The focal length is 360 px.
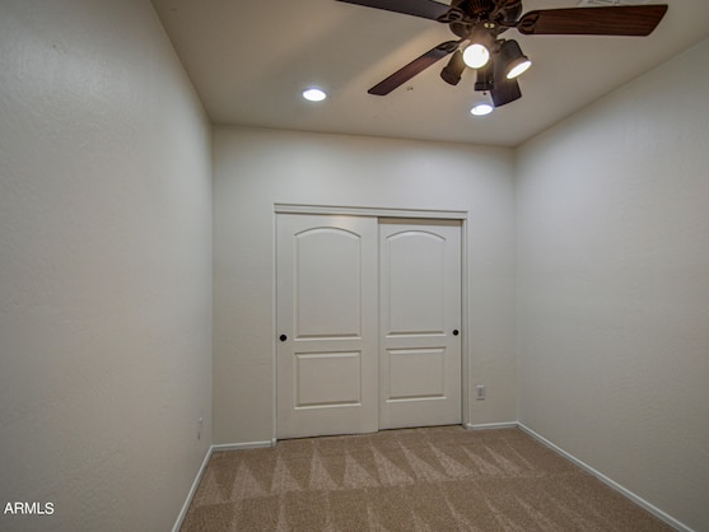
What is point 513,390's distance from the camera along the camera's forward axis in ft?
10.9

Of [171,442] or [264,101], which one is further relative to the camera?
[264,101]

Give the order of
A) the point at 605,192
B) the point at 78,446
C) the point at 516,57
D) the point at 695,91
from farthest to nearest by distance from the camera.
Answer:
the point at 605,192
the point at 695,91
the point at 516,57
the point at 78,446

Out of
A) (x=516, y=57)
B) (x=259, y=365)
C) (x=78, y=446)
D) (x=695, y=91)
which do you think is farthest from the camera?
(x=259, y=365)

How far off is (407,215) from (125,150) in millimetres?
2330

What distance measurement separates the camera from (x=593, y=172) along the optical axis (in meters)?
2.48

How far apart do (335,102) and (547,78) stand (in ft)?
4.56

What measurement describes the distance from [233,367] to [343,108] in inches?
86.4

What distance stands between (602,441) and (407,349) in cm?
158

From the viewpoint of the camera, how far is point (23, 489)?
0.86m

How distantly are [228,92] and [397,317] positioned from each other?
2.23 meters

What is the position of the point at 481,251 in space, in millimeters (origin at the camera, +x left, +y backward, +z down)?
(-1206, -3329, -138)

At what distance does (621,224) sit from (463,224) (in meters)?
1.31

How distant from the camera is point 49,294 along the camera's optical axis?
3.13ft

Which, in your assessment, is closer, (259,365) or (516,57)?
(516,57)

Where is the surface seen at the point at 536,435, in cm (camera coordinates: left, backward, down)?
(-159, -304, 148)

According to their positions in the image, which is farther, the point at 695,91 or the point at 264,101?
the point at 264,101

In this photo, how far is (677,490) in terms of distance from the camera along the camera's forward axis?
1890 mm

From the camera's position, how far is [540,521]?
2004mm

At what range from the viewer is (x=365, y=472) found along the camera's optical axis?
100 inches

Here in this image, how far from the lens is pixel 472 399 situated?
3.27 meters

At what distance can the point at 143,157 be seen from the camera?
5.14ft

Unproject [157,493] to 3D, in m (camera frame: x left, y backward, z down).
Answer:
(0.90, -1.69, 1.04)
